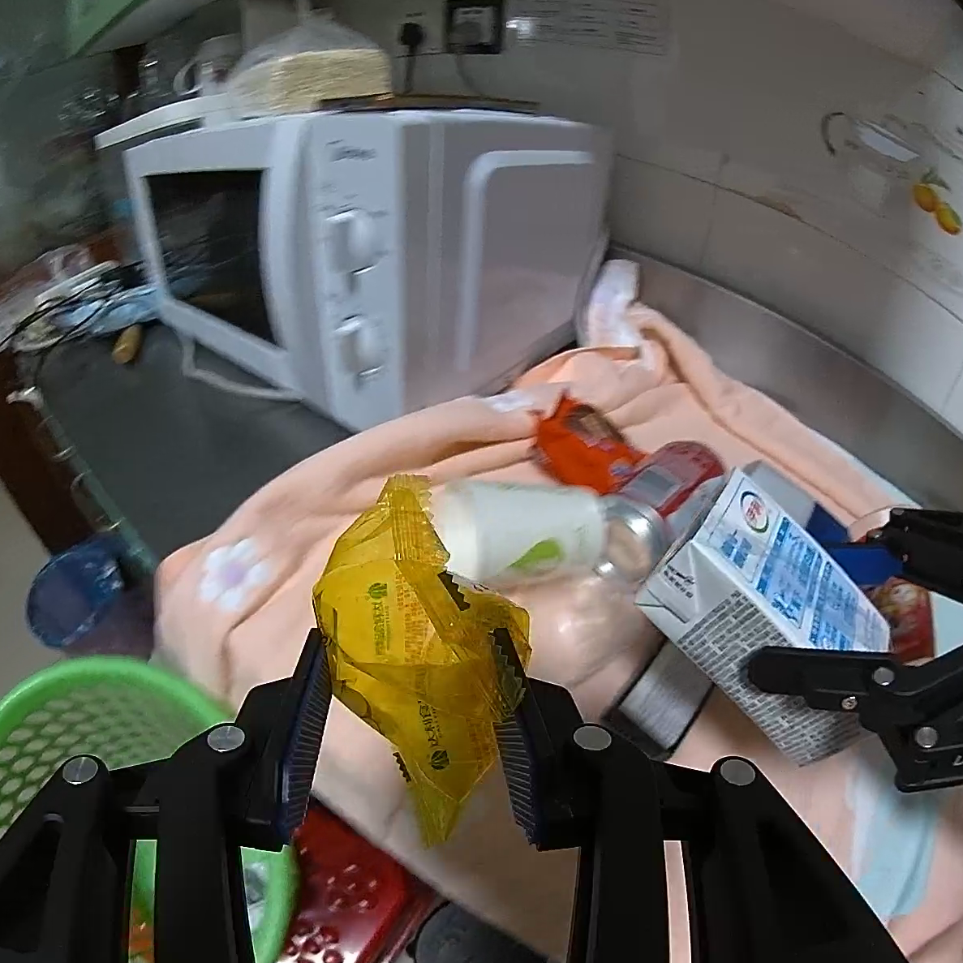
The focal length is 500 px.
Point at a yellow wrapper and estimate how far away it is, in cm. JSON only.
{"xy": [407, 630], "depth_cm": 10.6}
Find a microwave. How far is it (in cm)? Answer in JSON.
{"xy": [389, 264], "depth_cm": 25.9}
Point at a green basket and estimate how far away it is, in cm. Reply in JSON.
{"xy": [123, 711], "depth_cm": 30.8}
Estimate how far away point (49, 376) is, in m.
0.51
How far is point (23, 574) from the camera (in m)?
1.19
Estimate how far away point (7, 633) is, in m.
1.05
